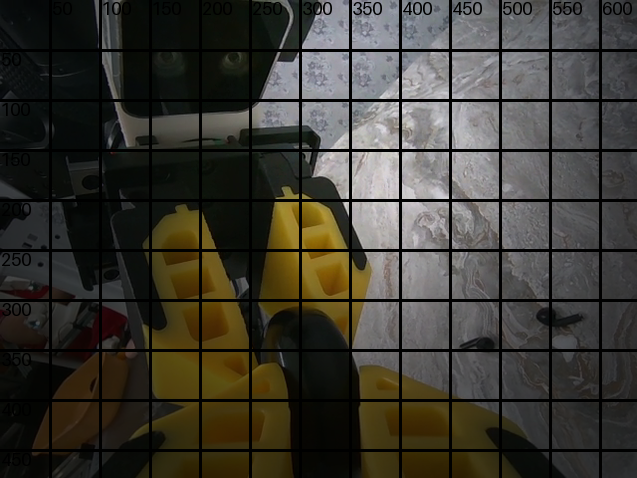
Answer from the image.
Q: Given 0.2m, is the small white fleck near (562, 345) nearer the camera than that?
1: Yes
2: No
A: 2
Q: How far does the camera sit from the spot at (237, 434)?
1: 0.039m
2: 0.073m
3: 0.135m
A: 2
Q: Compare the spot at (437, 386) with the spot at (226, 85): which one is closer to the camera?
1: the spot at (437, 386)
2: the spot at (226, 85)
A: 2
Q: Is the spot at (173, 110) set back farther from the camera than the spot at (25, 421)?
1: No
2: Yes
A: 1
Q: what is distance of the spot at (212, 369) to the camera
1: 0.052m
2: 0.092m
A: 2
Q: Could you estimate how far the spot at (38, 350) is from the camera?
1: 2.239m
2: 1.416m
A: 2
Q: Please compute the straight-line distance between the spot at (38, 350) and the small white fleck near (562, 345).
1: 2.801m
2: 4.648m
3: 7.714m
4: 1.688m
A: 4
